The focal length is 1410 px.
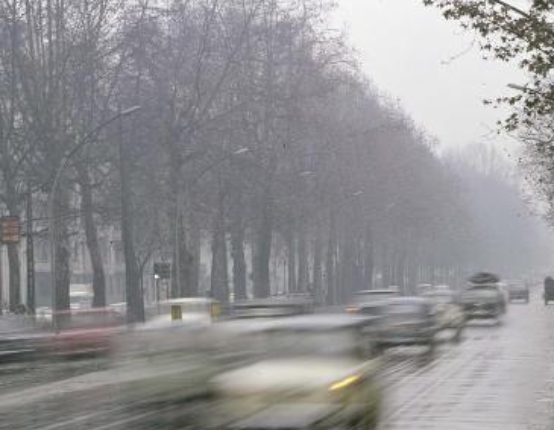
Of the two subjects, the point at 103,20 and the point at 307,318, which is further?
the point at 103,20

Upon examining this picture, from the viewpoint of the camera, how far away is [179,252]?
64.2 metres

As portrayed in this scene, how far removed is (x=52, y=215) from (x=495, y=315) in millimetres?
23920

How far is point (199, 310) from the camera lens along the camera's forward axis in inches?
1239

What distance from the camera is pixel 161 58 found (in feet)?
207

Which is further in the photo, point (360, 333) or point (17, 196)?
point (17, 196)

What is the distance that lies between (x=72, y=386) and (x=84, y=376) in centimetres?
310

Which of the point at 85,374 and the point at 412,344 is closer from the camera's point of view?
the point at 85,374

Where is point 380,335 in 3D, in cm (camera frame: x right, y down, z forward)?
(275, 320, 3749)

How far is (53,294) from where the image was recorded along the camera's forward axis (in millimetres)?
51816

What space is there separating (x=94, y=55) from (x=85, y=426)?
3918 cm

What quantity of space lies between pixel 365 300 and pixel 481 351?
3872mm

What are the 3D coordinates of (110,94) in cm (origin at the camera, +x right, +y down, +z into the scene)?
(-700, -503, 5906)

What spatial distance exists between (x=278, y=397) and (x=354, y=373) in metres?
2.48

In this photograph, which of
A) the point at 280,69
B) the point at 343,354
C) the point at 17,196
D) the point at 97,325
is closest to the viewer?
the point at 343,354

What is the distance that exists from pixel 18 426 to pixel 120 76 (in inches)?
1668

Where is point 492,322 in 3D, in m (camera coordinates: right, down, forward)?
(9.75, 4.88, 63.63)

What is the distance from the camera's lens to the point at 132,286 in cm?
6265

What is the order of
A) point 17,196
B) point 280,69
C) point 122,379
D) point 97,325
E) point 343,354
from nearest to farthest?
point 343,354, point 122,379, point 97,325, point 17,196, point 280,69

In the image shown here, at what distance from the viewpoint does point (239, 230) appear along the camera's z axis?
73.5m

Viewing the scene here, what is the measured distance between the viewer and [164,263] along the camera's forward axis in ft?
200

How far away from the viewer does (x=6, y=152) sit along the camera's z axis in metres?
54.9

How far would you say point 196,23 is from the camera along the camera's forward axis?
66.8 meters
